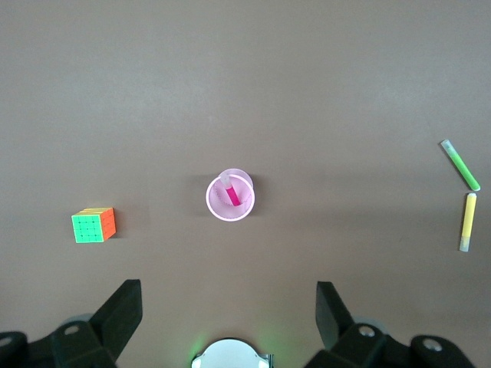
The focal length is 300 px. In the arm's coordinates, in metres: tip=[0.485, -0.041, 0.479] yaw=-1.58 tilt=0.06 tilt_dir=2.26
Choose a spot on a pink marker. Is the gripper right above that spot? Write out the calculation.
Pink marker: at (224, 178)
Where the gripper would land: (251, 194)
Error right in the picture ≈ -0.049 m
Error up in the picture ≈ 0.031 m
Picture right, in the arm's axes = (cos(yaw), sin(yaw)) = (cos(-1.58), sin(-1.58)) = (-0.009, -1.000)
Picture up, in the arm's axes = (-sin(yaw), cos(yaw)) = (1.000, -0.009)
Move = error right * picture right + error up * picture up = -0.049 * (-0.009, -1.000) + 0.031 * (1.000, -0.009) = (0.031, 0.049) m
Goal = tip + move = (0.485, -0.041) + (0.031, 0.049) = (0.516, 0.008) m
Distance to move = sqrt(0.031^2 + 0.049^2) = 0.058 m
Lined up (within 0.02 m)? 0.058 >= 0.02, so no
